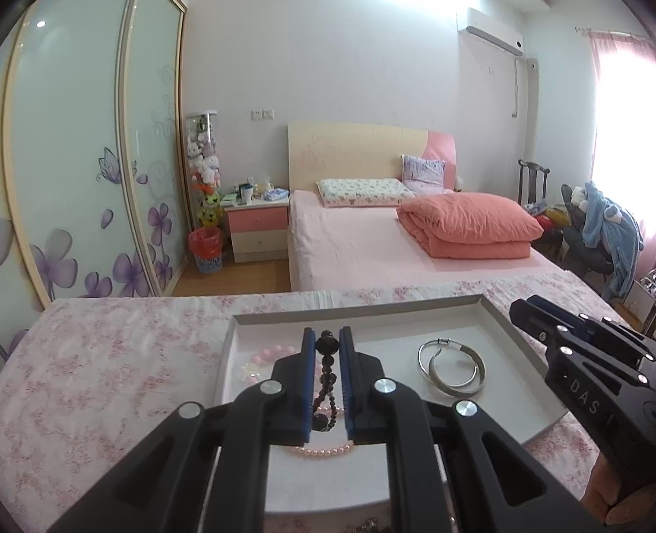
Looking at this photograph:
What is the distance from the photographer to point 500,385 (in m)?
0.22

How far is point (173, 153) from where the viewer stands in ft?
5.42

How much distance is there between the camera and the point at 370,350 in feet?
0.92

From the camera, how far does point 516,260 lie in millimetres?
1147

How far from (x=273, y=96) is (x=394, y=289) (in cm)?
199.7

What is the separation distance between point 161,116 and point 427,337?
2009mm

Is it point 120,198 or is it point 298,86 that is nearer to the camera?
point 120,198

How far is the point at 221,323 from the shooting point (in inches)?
12.52

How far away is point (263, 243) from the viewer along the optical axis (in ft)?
6.34

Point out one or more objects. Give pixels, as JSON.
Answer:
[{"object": "pink pearl strand", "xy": [324, 452]}, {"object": "silver bangle", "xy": [451, 372]}, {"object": "black bead strand", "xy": [326, 380]}]

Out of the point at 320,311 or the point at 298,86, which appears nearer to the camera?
the point at 320,311

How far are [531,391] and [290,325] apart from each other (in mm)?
291

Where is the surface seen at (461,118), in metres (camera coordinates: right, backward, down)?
(1.280, -2.027, -1.422)

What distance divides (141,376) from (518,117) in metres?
3.48

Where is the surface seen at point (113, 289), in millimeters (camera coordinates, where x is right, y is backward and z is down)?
(-1048, -979, 106)

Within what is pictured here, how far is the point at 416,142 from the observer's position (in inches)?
79.67

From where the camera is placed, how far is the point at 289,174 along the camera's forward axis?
6.557 ft

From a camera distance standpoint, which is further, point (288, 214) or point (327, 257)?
point (288, 214)
